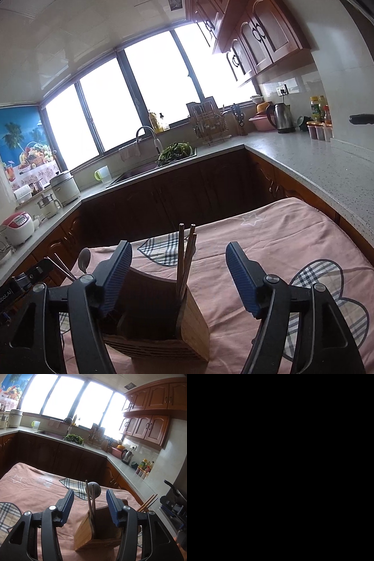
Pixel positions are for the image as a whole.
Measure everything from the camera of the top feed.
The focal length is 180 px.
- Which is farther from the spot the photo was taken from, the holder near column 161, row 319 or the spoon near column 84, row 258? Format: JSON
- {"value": "spoon"}
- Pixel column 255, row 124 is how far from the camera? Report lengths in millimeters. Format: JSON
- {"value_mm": 1475}
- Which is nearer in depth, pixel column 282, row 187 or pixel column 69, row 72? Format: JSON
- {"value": "pixel column 282, row 187"}
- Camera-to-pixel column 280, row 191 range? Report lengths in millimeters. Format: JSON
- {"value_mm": 738}
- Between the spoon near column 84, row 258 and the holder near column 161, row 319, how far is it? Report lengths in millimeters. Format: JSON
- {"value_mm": 138}
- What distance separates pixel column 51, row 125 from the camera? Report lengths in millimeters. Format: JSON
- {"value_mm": 1838}
